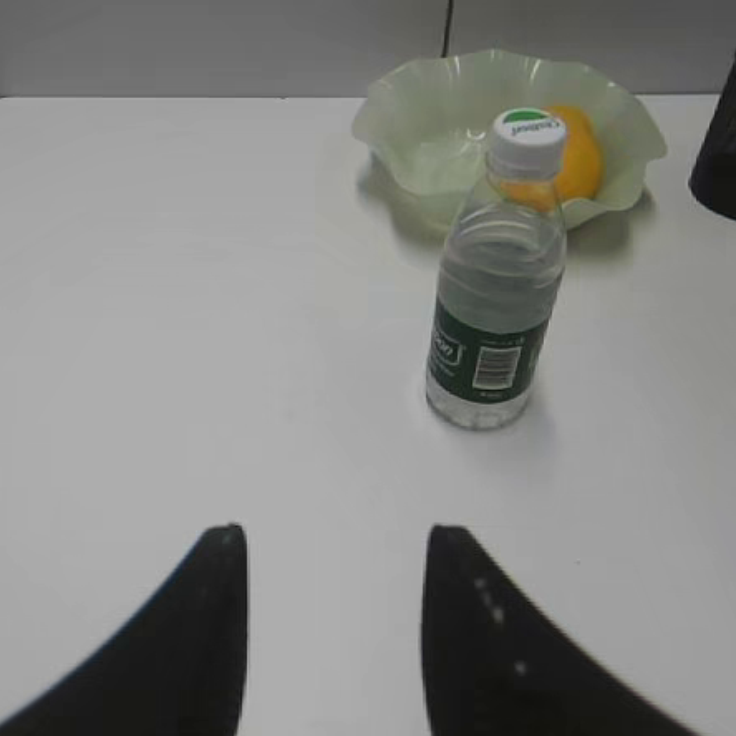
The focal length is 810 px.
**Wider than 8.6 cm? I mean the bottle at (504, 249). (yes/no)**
No

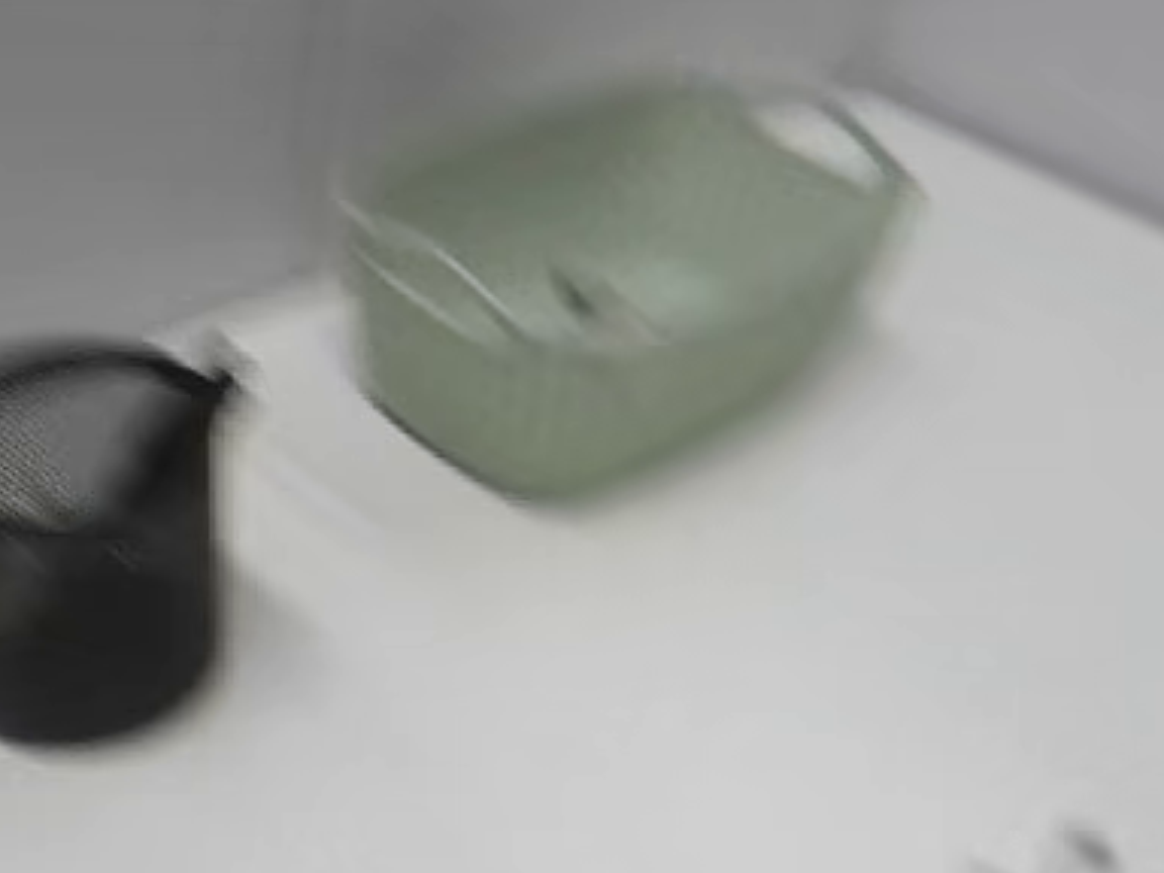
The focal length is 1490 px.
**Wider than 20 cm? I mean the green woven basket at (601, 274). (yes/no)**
Yes

